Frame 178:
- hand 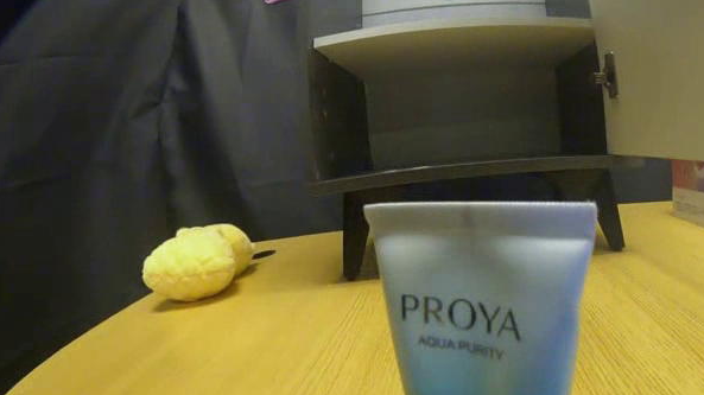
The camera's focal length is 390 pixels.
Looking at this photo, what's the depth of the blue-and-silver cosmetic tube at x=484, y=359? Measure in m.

0.065 m

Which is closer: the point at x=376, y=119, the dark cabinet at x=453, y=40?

The dark cabinet at x=453, y=40

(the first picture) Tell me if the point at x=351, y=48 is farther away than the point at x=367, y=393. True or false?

True

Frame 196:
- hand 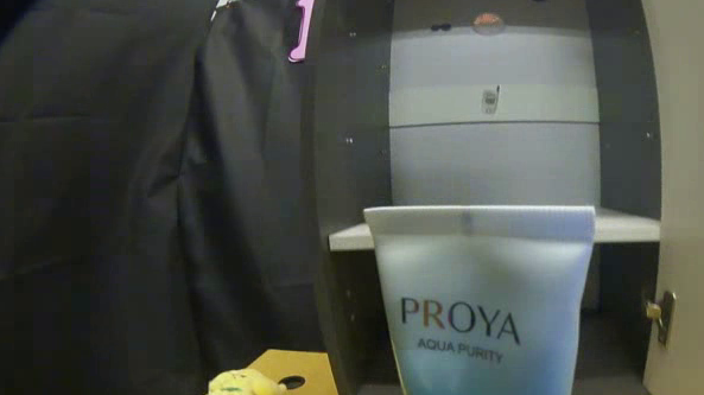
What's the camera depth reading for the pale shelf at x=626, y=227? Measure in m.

0.284 m

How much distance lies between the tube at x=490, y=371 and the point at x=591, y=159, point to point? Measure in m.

0.589 m

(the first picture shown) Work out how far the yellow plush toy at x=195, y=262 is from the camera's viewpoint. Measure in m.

0.471 m

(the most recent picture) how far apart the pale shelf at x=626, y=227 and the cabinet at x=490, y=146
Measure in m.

0.323 m

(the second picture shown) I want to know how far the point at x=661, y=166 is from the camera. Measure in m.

0.278 m

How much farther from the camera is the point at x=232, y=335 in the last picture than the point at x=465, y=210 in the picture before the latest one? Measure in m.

0.874 m

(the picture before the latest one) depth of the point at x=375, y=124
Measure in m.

0.658 m

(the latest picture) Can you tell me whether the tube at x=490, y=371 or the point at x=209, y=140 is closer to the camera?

The tube at x=490, y=371

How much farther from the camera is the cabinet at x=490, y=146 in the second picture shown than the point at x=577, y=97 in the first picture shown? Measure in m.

0.123 m

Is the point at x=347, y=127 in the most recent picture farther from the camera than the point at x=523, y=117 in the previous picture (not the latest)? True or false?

False

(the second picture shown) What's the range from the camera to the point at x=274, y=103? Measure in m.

1.005 m

